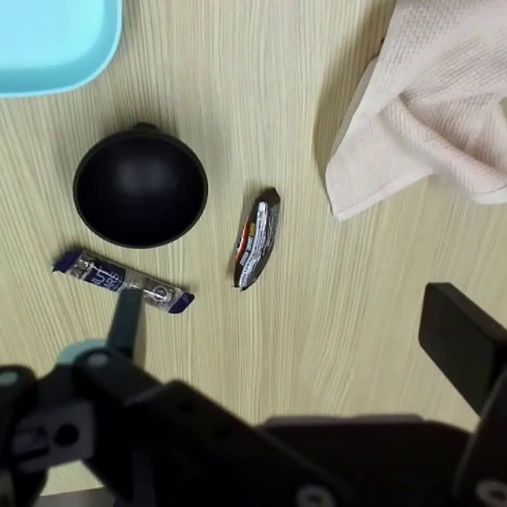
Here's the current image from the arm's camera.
In reality, the dark wrapper is 1.5 inches wide.
The Euclidean distance from the pink towel near (479, 106) to the nut bar near (102, 271) measures 16.3 inches.
Of the blue plate and the dark wrapper, the one sitting further away is the dark wrapper.
